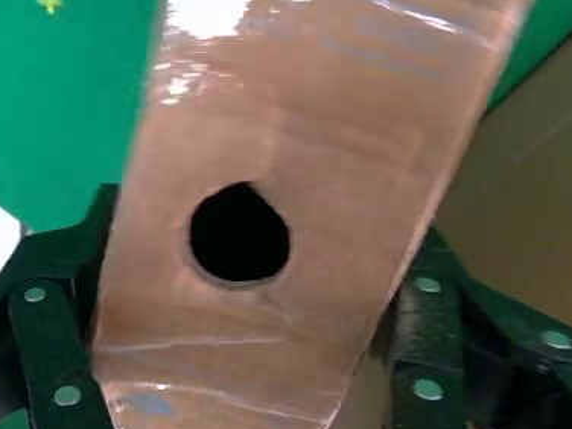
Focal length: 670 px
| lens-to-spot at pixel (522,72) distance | 353 millimetres |
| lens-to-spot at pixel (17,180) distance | 395 millimetres |
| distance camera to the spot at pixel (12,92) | 368 millimetres |
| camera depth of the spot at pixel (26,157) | 388 millimetres |
